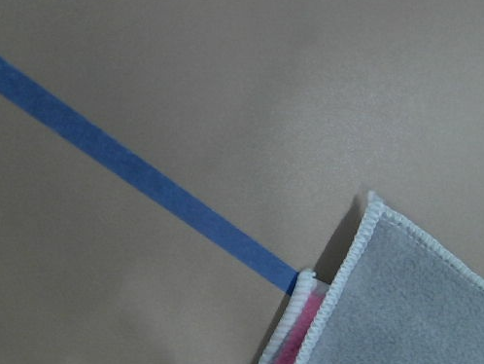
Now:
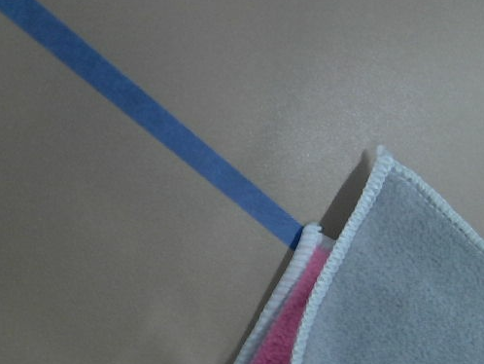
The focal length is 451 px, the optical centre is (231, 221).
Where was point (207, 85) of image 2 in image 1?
[203, 148]
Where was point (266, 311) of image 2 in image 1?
[265, 356]
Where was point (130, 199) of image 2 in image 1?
[135, 260]
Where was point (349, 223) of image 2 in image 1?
[341, 269]
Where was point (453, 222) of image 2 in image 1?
[444, 259]
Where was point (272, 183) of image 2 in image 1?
[268, 234]
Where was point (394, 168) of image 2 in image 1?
[384, 214]
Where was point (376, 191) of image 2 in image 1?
[367, 237]
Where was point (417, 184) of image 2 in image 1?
[407, 227]
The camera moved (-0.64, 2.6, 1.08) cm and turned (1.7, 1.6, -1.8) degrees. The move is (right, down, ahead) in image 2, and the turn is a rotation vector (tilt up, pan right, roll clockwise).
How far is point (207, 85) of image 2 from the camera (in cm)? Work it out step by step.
Same point in image 1: (203, 148)
Lens distortion: small
Without the rotation = (203, 148) rotated by (-1.7, -1.6, 1.8) degrees = (193, 160)
Parallax in y = 160 - 85 = 75 px
Pixels from centre = 160 - 221 = -61 px
Depth = (focal length × move down - pixels from centre × move ahead) / parallax = (451 × 2.6 - (-61) × 1.08) / 75 = (1172.6 - (-65.88)) / 75 = 1238.48 / 75 = 16.5 cm
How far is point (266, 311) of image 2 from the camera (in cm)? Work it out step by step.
Same point in image 1: (265, 356)
Lens distortion: small
Without the rotation = (265, 356) rotated by (-1.7, -1.6, 1.8) degrees = (248, 371)
Parallax in y = 371 - 311 = 60 px
Pixels from centre = 371 - 221 = 150 px
Depth = (focal length × move down - pixels from centre × move ahead) / parallax = (451 × 2.6 - 150 × 1.08) / 60 = (1172.6 - 162) / 60 = 1010.6 / 60 = 16.8 cm
